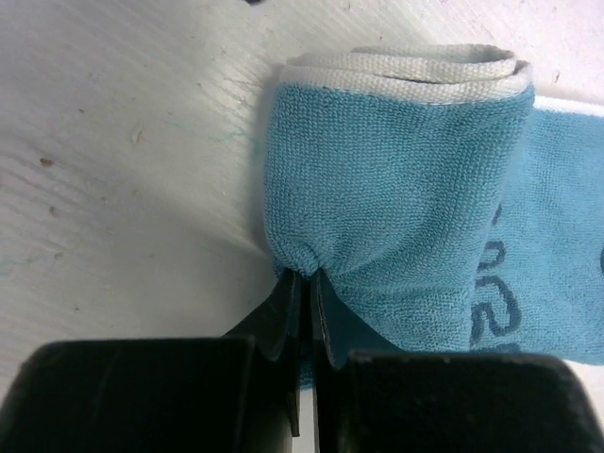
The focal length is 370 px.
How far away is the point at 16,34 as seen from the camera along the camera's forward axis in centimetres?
10.8

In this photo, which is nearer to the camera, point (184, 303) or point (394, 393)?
point (394, 393)

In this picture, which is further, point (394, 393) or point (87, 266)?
point (87, 266)

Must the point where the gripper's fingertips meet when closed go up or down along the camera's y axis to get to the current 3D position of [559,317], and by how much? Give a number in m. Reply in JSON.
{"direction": "down", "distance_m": 0.022}

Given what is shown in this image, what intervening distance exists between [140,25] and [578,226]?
0.200 meters

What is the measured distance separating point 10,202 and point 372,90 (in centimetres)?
12.1

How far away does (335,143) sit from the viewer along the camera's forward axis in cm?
12.0

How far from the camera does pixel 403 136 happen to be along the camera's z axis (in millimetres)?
120

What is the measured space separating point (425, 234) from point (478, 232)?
0.019 m

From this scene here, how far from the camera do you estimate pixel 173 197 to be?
5.24 inches

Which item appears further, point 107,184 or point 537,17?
point 537,17

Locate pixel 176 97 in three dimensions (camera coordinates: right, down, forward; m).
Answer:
(-0.045, -0.046, 0.125)

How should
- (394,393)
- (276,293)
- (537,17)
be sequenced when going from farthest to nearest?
(537,17) > (276,293) > (394,393)

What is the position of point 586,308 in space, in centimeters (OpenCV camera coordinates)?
(13.4, 3.7, 17.8)

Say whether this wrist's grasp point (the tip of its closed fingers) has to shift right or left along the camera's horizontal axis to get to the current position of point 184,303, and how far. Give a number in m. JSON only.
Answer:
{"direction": "left", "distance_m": 0.047}

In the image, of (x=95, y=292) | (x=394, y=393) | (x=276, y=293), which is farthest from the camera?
(x=95, y=292)

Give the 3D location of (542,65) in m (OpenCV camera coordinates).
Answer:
(0.106, -0.076, 0.167)

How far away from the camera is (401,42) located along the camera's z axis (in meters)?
0.144

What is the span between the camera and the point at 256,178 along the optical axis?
141 millimetres

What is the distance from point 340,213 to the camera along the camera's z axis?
0.419 ft

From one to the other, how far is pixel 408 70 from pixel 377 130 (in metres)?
0.020

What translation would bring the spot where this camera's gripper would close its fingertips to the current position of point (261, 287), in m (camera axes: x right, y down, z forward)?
(-0.018, 0.005, 0.003)

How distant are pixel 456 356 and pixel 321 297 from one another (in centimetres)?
7.6

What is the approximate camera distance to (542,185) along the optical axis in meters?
0.164

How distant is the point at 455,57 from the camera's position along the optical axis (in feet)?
0.401

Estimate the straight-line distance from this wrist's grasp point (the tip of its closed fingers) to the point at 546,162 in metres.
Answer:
0.118

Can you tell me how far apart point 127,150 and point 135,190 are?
0.014m
